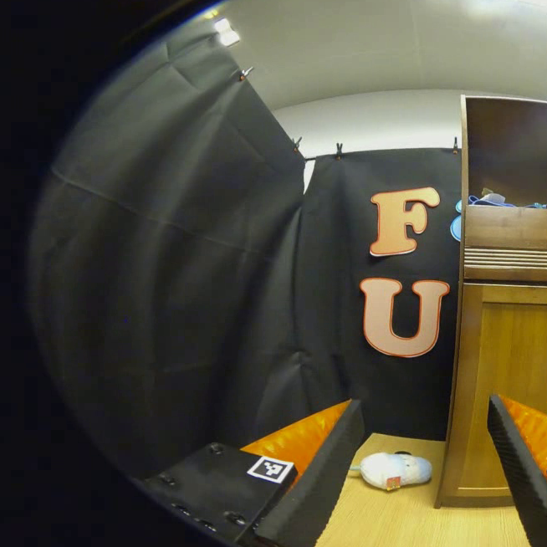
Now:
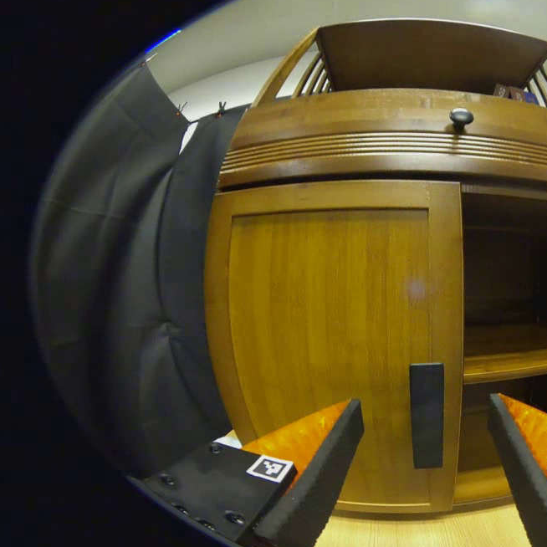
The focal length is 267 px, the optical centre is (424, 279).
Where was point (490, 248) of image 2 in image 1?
out of view
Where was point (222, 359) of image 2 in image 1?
[462, 393]
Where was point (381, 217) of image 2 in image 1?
out of view
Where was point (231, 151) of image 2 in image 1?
[466, 246]
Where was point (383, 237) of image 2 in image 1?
out of view
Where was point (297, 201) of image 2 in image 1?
[531, 296]
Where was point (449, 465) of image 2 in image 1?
out of view
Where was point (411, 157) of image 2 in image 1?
out of view
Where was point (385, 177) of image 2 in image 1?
out of view
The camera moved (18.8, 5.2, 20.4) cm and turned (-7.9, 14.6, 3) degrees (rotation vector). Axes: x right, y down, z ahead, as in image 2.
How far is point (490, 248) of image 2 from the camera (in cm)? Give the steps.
In image 1: out of view, so can't triangulate
Depth ≈ 57.9 cm
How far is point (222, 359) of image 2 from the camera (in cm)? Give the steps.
In image 1: (462, 393)
Lens distortion: too large to triangulate
Depth ≈ 22.2 cm
